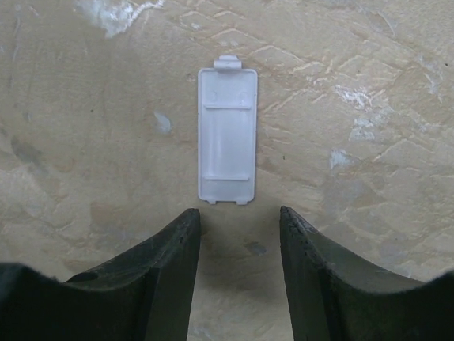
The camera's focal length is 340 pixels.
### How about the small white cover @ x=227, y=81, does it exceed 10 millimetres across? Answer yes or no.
Yes

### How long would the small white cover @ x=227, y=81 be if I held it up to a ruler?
61 millimetres or so.

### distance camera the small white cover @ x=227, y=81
Looks like 140 millimetres.

